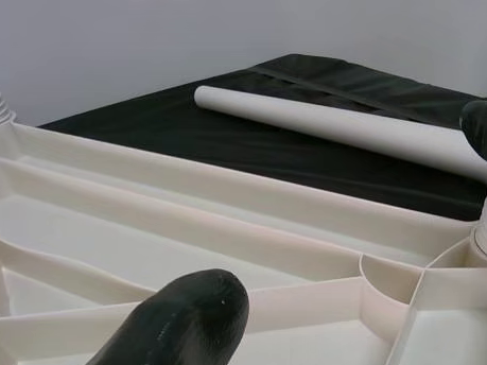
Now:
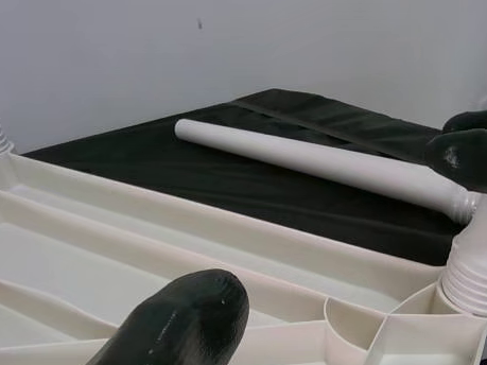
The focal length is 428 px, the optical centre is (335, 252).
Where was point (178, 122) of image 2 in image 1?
[198, 89]
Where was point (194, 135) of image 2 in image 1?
[214, 102]
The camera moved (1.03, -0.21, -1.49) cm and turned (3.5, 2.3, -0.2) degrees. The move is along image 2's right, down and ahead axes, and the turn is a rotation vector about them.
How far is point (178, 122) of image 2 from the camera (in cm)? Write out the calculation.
Match in image 1: (198, 89)
Lens distortion: small
With the camera's turn undone = (198, 89) rotated by (-3.5, -2.3, 0.2) degrees = (182, 116)
Parallax in y = 116 - 122 = -6 px, too small to triangulate
Depth ≈ 55.6 cm
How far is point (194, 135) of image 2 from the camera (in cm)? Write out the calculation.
Match in image 1: (214, 102)
Lens distortion: small
With the camera's turn undone = (214, 102) rotated by (-3.5, -2.3, 0.2) degrees = (198, 129)
Parallax in y = 129 - 135 = -6 px, too small to triangulate
Depth ≈ 52.8 cm
